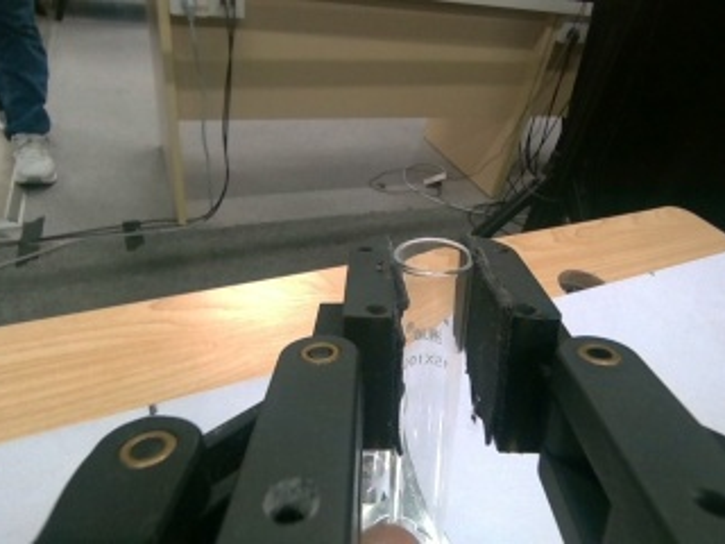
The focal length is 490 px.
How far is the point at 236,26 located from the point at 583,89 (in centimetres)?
92.6

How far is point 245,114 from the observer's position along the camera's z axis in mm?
1406

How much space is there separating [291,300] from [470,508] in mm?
188

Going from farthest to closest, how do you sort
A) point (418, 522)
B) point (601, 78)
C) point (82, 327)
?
point (601, 78) > point (82, 327) > point (418, 522)

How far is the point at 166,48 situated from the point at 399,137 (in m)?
1.28

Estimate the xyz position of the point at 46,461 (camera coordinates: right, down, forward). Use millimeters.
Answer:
(-144, 86, 227)

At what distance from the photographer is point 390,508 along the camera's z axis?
9.9cm

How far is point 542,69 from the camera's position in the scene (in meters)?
1.62

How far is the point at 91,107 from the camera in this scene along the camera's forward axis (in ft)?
7.06

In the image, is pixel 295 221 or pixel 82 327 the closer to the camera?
pixel 82 327

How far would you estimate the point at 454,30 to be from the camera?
1472 mm

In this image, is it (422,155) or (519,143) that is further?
(422,155)

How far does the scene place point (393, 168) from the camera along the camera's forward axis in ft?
6.71

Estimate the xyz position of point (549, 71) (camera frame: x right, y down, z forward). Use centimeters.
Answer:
(63.4, -68.1, 164.2)

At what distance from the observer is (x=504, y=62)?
1598 mm

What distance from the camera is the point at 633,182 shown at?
52.62 inches

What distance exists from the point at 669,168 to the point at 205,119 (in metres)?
1.24

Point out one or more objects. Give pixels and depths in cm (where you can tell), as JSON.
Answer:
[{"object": "pale wooden tabletop", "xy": [69, 363], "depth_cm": 29.4}, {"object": "clear glass tube", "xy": [431, 375]}]
